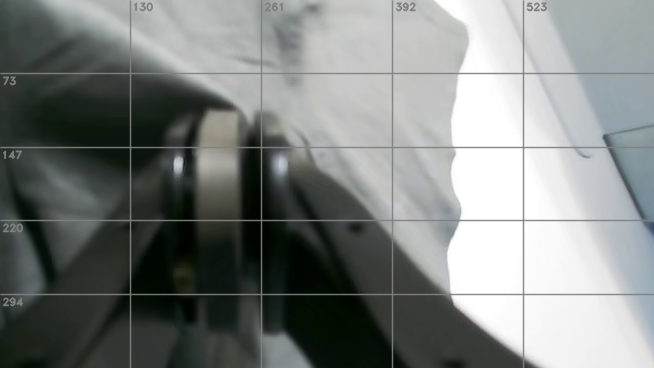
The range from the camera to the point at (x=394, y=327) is 0.06 metres.
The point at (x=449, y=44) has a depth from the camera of 0.36 metres.
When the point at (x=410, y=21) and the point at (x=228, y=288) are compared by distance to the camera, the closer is the point at (x=228, y=288).
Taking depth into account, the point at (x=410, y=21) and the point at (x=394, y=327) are 0.30 metres apart.
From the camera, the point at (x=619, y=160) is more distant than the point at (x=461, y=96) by 0.17 metres.
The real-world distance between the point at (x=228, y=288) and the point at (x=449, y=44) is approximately 0.30 metres.
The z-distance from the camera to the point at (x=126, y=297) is 0.07 metres.
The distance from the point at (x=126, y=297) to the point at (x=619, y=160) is 0.55 metres.
